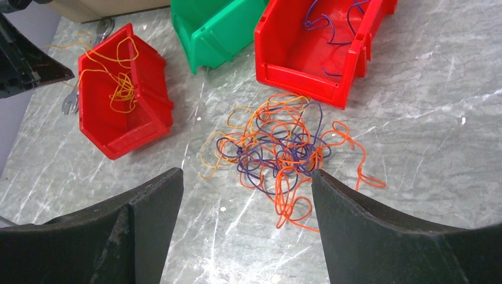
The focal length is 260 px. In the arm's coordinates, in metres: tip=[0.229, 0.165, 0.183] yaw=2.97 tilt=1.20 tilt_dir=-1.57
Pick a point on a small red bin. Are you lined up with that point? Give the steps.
Small red bin: at (100, 128)
Spot straight below the gripper: (312, 196)
Error right in the picture ≈ -0.317 m
Error up in the picture ≈ 0.109 m
Picture right, in the arm's axes = (cos(yaw), sin(yaw)) = (cos(2.97), sin(2.97)) = (-0.985, 0.171)
Picture up, in the arm's axes = (-sin(yaw), cos(yaw)) = (-0.171, -0.985)
Move = error right * picture right + error up * picture up = -0.317 * (-0.985, 0.171) + 0.109 * (-0.171, -0.985) = (0.294, -0.162) m
Target = tip + move = (0.229, 0.165) + (0.294, -0.162) = (0.523, 0.003) m
Length of the move = sqrt(0.294^2 + (-0.162)^2) = 0.336 m
Lined up (within 0.02 m)? 0.336 >= 0.02, so no
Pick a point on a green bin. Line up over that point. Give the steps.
Green bin: at (213, 23)
Spot straight below the gripper: (312, 196)
Error right in the picture ≈ -0.093 m
Error up in the picture ≈ 0.210 m
Picture right, in the arm's axes = (cos(yaw), sin(yaw)) = (cos(2.97), sin(2.97)) = (-0.985, 0.171)
Picture up, in the arm's axes = (-sin(yaw), cos(yaw)) = (-0.171, -0.985)
Move = error right * picture right + error up * picture up = -0.093 * (-0.985, 0.171) + 0.210 * (-0.171, -0.985) = (0.056, -0.223) m
Target = tip + move = (0.229, 0.165) + (0.056, -0.223) = (0.285, -0.058) m
Length of the move = sqrt(0.056^2 + (-0.223)^2) = 0.230 m
Already lined up (within 0.02 m)? 0.230 >= 0.02, so no
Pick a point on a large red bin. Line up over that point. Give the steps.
Large red bin: at (295, 52)
Spot straight below the gripper: (312, 196)
Error right in the picture ≈ -0.010 m
Error up in the picture ≈ 0.194 m
Picture right, in the arm's axes = (cos(yaw), sin(yaw)) = (cos(2.97), sin(2.97)) = (-0.985, 0.171)
Picture up, in the arm's axes = (-sin(yaw), cos(yaw)) = (-0.171, -0.985)
Move = error right * picture right + error up * picture up = -0.010 * (-0.985, 0.171) + 0.194 * (-0.171, -0.985) = (-0.023, -0.193) m
Target = tip + move = (0.229, 0.165) + (-0.023, -0.193) = (0.206, -0.028) m
Length of the move = sqrt((-0.023)^2 + (-0.193)^2) = 0.194 m
Already lined up (within 0.02 m)? 0.194 >= 0.02, so no
